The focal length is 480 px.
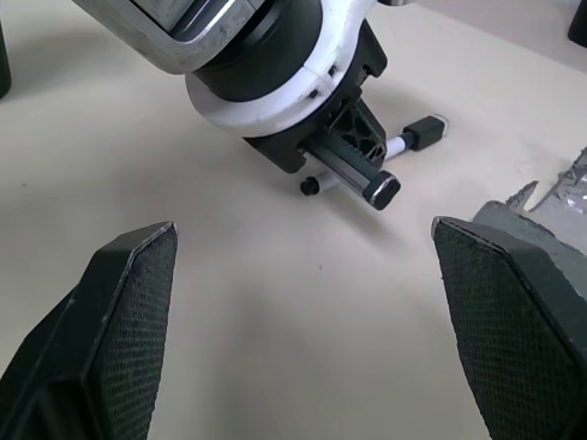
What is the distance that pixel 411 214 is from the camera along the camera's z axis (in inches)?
8.99

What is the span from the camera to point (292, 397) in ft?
0.488

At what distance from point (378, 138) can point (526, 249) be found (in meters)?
0.138

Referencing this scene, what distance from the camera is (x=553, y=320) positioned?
2.60 inches

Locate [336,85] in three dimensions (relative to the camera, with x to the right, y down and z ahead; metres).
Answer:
(0.014, -0.045, 0.161)

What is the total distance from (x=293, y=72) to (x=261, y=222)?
8.0 centimetres

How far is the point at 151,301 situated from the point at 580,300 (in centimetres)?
6.5

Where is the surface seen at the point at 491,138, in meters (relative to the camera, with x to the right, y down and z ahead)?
(0.116, -0.048, 0.288)

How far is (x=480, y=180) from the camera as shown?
25.4 centimetres

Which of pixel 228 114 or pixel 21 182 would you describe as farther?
pixel 21 182

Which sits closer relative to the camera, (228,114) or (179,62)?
(179,62)

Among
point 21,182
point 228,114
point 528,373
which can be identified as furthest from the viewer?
point 21,182

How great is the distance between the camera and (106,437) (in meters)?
0.061

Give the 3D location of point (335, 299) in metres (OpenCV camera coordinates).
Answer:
(0.016, 0.031, 0.185)

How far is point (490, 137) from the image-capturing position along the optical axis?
0.950 ft

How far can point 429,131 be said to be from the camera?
10.53 inches

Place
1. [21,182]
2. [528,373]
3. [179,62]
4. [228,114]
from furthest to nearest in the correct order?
[21,182] > [228,114] > [179,62] > [528,373]

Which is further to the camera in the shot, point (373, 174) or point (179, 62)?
point (373, 174)

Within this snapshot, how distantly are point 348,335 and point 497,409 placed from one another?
3.78 inches

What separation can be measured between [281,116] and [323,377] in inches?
3.41

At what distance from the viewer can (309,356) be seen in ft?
0.535

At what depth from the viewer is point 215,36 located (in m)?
0.116
